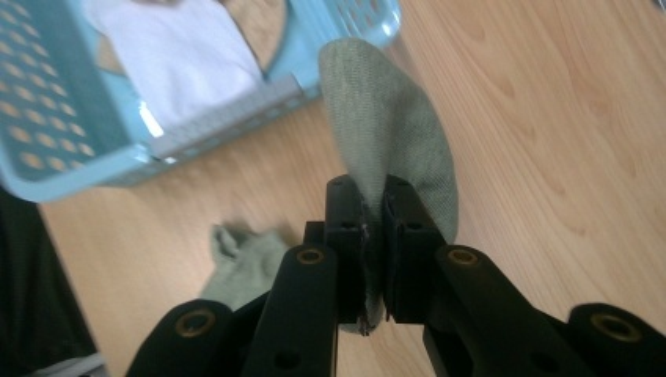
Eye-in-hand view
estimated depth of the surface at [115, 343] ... 235 mm
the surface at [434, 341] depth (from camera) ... 72 mm
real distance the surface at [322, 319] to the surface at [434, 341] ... 31 mm
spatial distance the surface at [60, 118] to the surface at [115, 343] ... 154 mm
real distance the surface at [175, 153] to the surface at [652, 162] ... 342 mm
